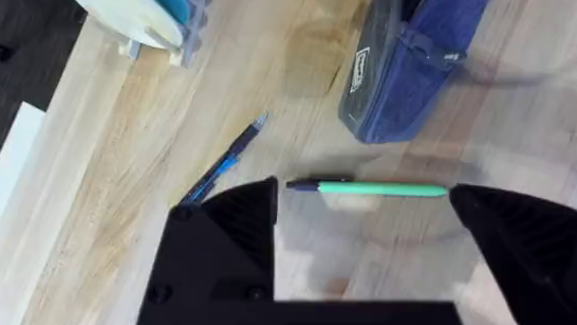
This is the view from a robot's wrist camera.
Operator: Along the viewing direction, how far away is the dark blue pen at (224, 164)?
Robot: About 15.5 inches.
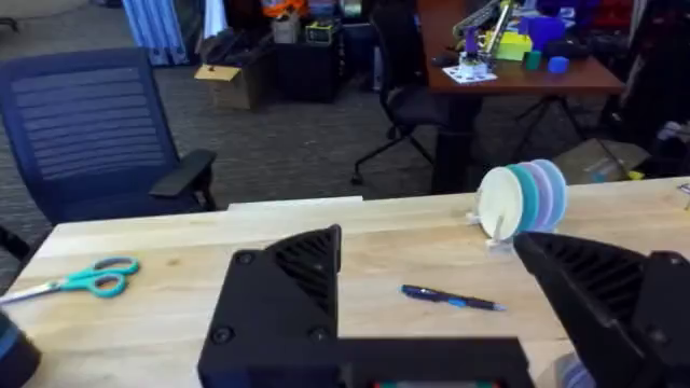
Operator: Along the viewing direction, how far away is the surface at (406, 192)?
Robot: About 79.7 inches.
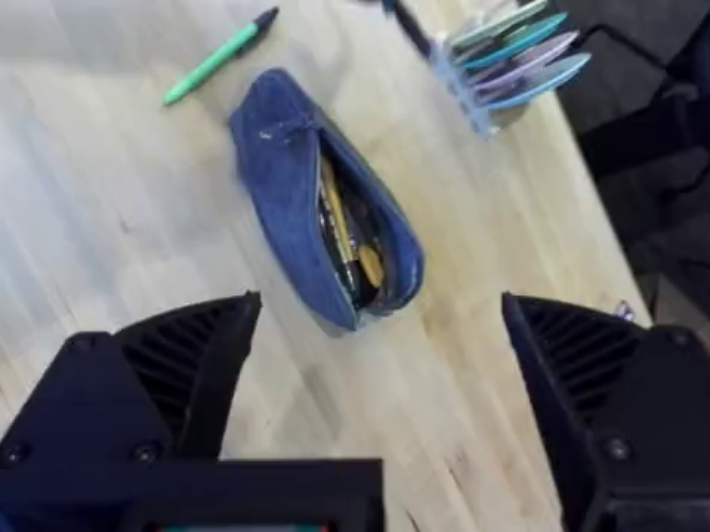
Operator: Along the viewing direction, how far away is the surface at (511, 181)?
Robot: About 24.6 inches.
